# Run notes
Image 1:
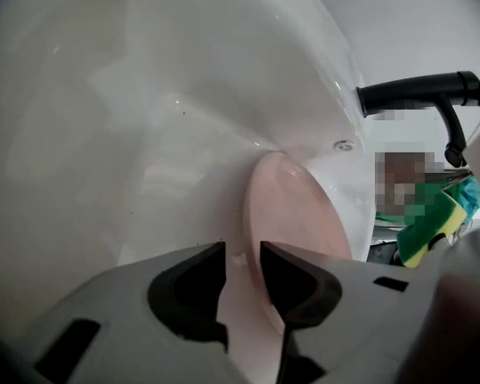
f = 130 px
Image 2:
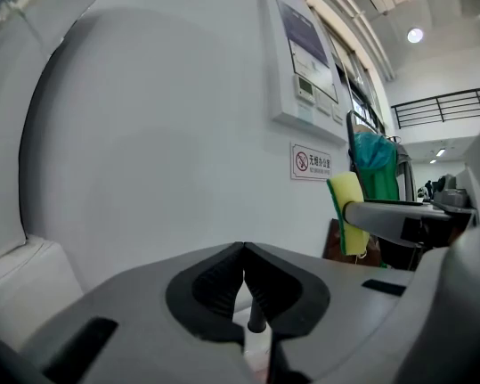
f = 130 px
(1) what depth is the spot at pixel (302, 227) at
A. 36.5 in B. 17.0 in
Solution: B
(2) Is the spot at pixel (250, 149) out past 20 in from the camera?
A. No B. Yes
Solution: A
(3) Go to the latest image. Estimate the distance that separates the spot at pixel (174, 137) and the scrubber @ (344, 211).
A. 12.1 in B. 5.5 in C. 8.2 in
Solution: A
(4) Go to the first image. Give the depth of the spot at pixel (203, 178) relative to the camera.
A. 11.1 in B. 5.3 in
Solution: B
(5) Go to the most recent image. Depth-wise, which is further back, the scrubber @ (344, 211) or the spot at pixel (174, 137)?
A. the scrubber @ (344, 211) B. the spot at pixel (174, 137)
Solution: B
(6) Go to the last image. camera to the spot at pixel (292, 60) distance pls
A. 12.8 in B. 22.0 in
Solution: A
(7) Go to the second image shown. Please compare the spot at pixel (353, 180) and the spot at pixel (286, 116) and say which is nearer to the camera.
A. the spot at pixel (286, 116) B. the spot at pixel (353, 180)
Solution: B
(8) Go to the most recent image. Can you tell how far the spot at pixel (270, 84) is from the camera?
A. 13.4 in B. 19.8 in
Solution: A
